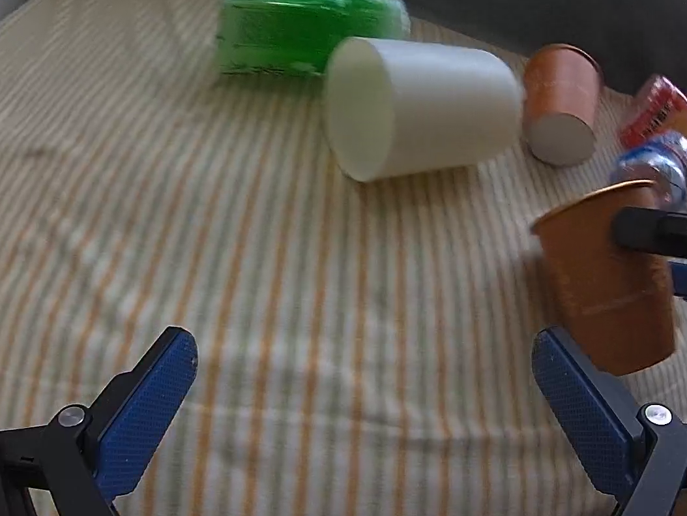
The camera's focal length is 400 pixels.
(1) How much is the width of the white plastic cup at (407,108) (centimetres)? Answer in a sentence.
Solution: A gripper closing on the white plastic cup at (407,108) needs an opening of about 6.5 centimetres.
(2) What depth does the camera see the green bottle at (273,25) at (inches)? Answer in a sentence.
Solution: Looking through the camera, the green bottle at (273,25) is about 8.4 inches away.
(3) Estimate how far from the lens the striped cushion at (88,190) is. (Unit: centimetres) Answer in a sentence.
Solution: The camera is separated from the striped cushion at (88,190) by 16.3 centimetres.
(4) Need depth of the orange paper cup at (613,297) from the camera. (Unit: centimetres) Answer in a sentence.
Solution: The camera sees the orange paper cup at (613,297) at a depth of 15.3 centimetres.
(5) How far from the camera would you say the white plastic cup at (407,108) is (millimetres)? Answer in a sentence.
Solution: The estimated depth of the white plastic cup at (407,108) from the camera is 171 millimetres.
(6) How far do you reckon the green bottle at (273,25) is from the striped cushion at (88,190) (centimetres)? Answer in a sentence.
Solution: Measured in 3D, the distance from the green bottle at (273,25) to the striped cushion at (88,190) is 13.9 centimetres.
